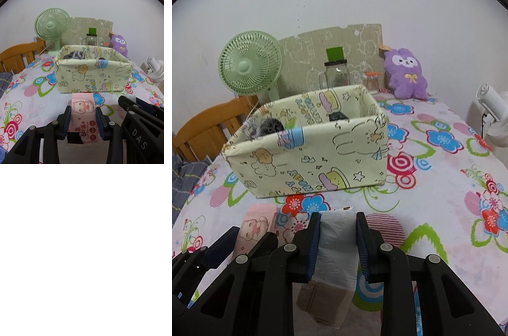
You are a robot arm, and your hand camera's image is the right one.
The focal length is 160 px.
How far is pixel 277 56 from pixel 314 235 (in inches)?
17.95

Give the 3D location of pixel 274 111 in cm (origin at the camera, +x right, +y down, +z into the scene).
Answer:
(-12.2, -10.8, 26.9)

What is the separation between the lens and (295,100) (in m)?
0.259

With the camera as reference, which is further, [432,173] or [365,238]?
[432,173]

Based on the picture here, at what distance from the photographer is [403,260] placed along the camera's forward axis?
0.063 meters

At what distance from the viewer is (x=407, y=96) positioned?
0.437 meters

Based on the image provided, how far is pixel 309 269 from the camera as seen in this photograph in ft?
0.211

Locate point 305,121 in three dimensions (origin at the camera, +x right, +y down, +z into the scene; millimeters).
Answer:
(-63, -86, 284)

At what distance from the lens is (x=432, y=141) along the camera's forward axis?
25.9 centimetres

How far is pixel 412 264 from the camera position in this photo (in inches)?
2.51

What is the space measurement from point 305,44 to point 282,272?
66.2cm

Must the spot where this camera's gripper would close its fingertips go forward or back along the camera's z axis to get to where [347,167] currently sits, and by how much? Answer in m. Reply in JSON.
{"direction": "forward", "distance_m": 0.051}

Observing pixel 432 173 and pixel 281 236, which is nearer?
pixel 281 236

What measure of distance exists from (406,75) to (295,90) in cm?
43.0

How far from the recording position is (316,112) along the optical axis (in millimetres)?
275

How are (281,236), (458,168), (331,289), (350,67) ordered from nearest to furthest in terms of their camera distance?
(331,289)
(281,236)
(458,168)
(350,67)

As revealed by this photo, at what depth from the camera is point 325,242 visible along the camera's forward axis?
102mm

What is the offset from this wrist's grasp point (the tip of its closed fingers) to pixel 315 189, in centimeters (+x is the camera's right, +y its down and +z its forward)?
(-3.0, -1.7, 7.3)

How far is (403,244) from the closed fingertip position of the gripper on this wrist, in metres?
0.075

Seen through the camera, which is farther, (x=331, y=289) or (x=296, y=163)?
(x=296, y=163)

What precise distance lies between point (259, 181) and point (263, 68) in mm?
350

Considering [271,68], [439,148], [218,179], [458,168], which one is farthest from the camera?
[271,68]

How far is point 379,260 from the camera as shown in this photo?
0.069 metres

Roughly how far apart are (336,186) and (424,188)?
0.116m

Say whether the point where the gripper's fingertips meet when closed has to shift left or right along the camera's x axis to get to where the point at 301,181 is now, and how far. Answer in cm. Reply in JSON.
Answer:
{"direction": "left", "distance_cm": 4.5}

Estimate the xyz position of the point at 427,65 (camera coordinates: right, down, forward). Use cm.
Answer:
(35.1, -41.8, 47.3)

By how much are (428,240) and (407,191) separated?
0.229 ft
